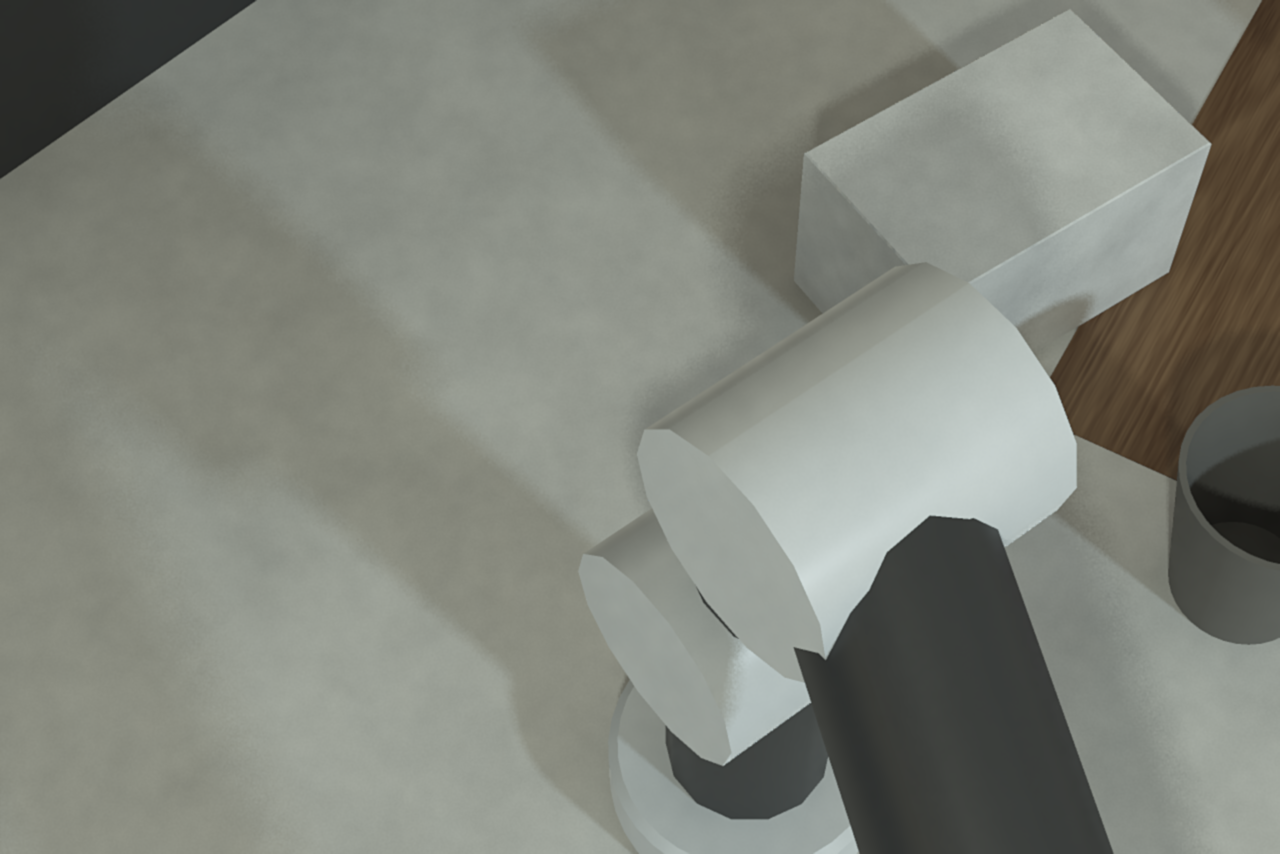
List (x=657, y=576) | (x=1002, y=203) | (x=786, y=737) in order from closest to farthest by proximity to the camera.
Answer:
(x=657, y=576)
(x=786, y=737)
(x=1002, y=203)

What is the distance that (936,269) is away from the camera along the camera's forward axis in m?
0.626

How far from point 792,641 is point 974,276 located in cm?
35.0

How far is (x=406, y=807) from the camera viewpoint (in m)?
0.905

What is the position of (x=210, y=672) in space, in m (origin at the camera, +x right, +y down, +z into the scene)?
(-0.189, 0.108, 0.939)

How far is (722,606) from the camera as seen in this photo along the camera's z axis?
0.649 meters

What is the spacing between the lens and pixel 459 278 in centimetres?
105.0

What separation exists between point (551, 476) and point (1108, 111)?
30.4 centimetres

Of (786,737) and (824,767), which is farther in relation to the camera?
(824,767)

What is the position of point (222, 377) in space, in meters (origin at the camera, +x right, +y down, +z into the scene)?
(-0.199, -0.024, 1.021)

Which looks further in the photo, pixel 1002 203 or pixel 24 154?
pixel 24 154

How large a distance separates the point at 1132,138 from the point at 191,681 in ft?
1.586

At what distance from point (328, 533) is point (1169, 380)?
0.401m

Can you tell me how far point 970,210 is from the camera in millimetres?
942

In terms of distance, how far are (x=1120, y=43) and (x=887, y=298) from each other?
55.8cm

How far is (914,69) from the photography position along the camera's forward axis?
3.663 ft

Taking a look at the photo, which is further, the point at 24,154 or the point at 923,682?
the point at 24,154

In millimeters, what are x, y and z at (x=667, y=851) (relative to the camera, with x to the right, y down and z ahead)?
(11, 171, 859)

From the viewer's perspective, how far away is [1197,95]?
110.4 cm

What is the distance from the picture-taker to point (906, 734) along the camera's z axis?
1.900 ft

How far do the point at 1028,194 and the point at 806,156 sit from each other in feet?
0.328

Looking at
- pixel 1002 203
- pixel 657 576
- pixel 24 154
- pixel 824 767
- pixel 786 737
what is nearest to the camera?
pixel 657 576

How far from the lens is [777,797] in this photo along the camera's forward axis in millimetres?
847
